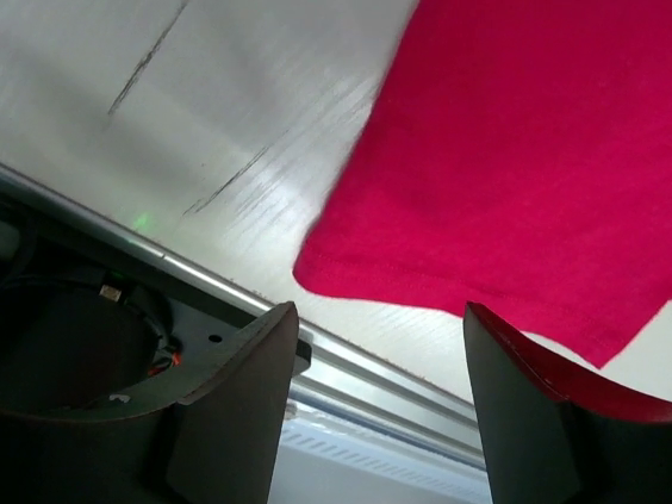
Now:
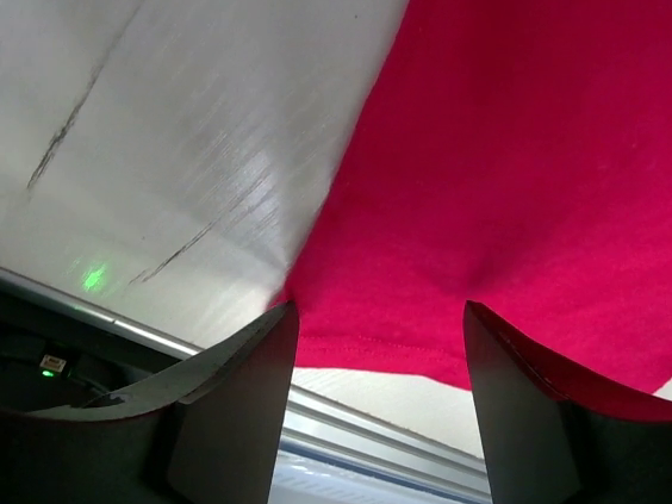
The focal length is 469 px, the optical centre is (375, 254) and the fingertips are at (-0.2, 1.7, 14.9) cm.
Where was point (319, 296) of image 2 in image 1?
[354, 221]
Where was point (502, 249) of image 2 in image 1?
[516, 171]
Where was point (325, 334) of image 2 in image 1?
[358, 261]
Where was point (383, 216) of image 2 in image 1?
[413, 142]
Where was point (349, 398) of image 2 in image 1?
[371, 340]
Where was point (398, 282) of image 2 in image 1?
[424, 209]
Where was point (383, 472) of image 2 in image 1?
[397, 432]
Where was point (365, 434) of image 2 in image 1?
[383, 385]
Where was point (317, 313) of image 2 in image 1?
[352, 239]
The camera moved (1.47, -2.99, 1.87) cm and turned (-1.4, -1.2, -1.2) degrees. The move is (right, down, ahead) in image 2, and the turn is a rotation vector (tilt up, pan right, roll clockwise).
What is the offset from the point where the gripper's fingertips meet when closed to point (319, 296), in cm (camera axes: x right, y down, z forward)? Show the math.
In image 1: (354, 221)
Lens distortion: small
With the camera's turn undone = (354, 221) rotated by (1.4, 1.2, 1.2) degrees = (365, 209)
Parallax in y = 209 - 296 = -87 px
Pixels from centre = 209 - 254 = -45 px
Depth = (focal length * move down - pixels from centre * move ahead) / parallax = (469 * (-2.99) - (-45) * 1.87) / (-87) = (-1402.31 - (-84.15)) / (-87) = -1318.16 / (-87) = 15.2 cm
Right of the camera = (x - centre x) * depth / focal length = (319 - 375) * 15.2 / 469 = -1.8 cm
Down from the camera = (y - centre y) * depth / focal length = (296 - 254) * 15.2 / 469 = 1.4 cm
From the fingertips = (right, down, depth) - fingertips = (-1.8, 1.4, 15.2) - (-0.2, 1.7, 14.9) = (-1.6, -0.3, 0.3) cm
If I closed now, would that point be between the fingertips? yes
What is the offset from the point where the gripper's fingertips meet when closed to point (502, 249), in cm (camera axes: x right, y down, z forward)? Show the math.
In image 1: (516, 171)
Lens distortion: small
With the camera's turn undone = (516, 171) rotated by (1.4, 1.2, 1.2) degrees = (529, 162)
Parallax in y = 162 - 249 = -87 px
Pixels from centre = 162 - 254 = -92 px
Depth = (focal length * move down - pixels from centre * move ahead) / parallax = (469 * (-2.99) - (-92) * 1.87) / (-87) = (-1402.31 - (-172.04)) / (-87) = -1230.27 / (-87) = 14.1 cm
Right of the camera = (x - centre x) * depth / focal length = (502 - 375) * 14.1 / 469 = 3.8 cm
Down from the camera = (y - centre y) * depth / focal length = (249 - 254) * 14.1 / 469 = -0.2 cm
From the fingertips = (right, down, depth) - fingertips = (3.8, -0.2, 14.1) - (-0.2, 1.7, 14.9) = (4.0, -1.9, -0.8) cm
If I closed now, would that point be between the fingertips? no
